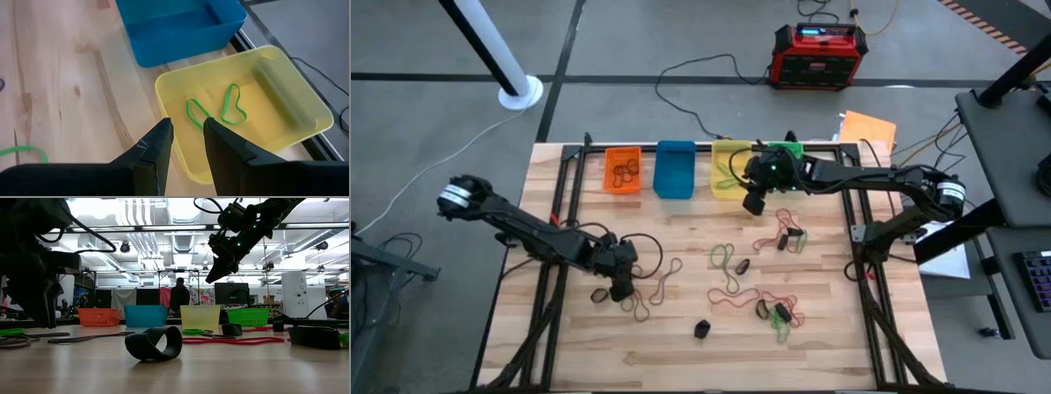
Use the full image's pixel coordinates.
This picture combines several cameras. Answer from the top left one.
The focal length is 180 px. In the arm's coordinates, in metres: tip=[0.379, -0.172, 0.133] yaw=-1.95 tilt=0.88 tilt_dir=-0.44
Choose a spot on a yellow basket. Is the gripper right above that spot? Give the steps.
Yellow basket: pixel (305, 109)
Where the gripper would land: (174, 163)
Offset right in the image: about 0.168 m
Offset up in the image: about 0.063 m
Image right, in the arm's axes = (cos(yaw), sin(yaw)) = (cos(-1.95), sin(-1.95)) = (-0.370, -0.929)
Image up, in the arm's axes = (-sin(yaw), cos(yaw)) = (0.929, -0.370)
Move = offset right * image right + offset up * image up = 0.168 * (-0.370, -0.929) + 0.063 * (0.929, -0.370) = (-0.004, -0.179) m
Target = tip + move = (0.379, -0.172) + (-0.004, -0.179) = (0.375, -0.351) m
Length of the move = sqrt((-0.004)^2 + (-0.179)^2) = 0.179 m
Lined up (within 0.02 m)? 0.179 >= 0.02, so no
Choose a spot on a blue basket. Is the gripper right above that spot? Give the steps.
Blue basket: pixel (164, 38)
Where the gripper would land: (174, 163)
Offset right in the image: about -0.019 m
Offset up in the image: about 0.147 m
Image right, in the arm's axes = (cos(yaw), sin(yaw)) = (cos(-1.95), sin(-1.95)) = (-0.370, -0.929)
Image up, in the arm's axes = (-sin(yaw), cos(yaw)) = (0.929, -0.370)
Move = offset right * image right + offset up * image up = -0.019 * (-0.370, -0.929) + 0.147 * (0.929, -0.370) = (0.144, -0.037) m
Target = tip + move = (0.379, -0.172) + (0.144, -0.037) = (0.523, -0.209) m
Length of the move = sqrt(0.144^2 + (-0.037)^2) = 0.149 m
Lined up (within 0.02 m)? 0.149 >= 0.02, so no
